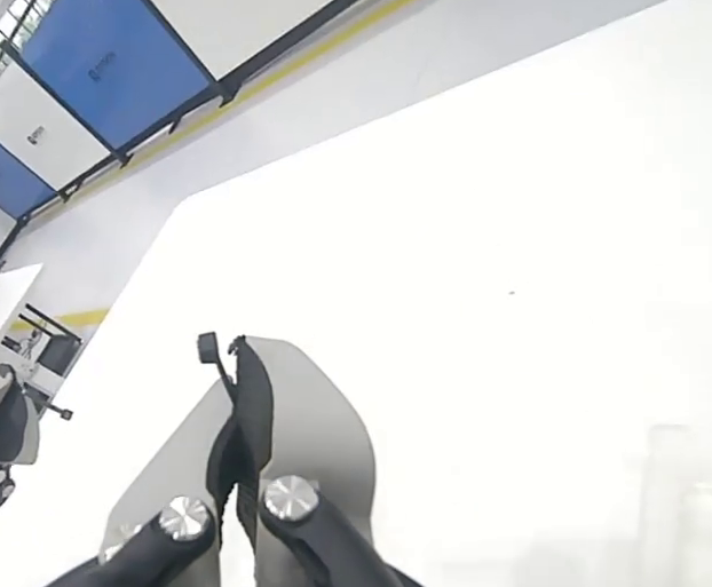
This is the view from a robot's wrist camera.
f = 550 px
The estimated depth of pixel x=394, y=552 from the camera is 0.25 meters.
In the comparison between pixel x=369, y=26 and pixel x=211, y=142, the closer to the camera is pixel x=369, y=26.
A string stretched from pixel x=484, y=364 to pixel x=369, y=26 would measure 2.31 meters.
The direct distance between pixel x=131, y=237 and pixel x=32, y=169 works out to 1.78 meters.
